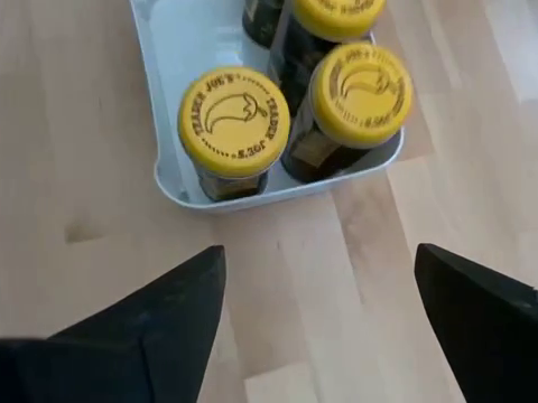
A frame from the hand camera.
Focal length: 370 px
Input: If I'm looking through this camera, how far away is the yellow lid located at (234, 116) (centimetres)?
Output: It's roughly 16.0 centimetres from the lens.
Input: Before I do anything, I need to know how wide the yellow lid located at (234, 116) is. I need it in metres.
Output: It's about 0.048 metres across.
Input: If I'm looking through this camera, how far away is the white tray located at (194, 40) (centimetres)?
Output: About 27.9 centimetres.
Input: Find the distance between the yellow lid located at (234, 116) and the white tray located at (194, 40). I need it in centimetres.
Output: Best guess: 15.5 centimetres.
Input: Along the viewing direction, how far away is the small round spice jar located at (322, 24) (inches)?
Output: About 6.9 inches.
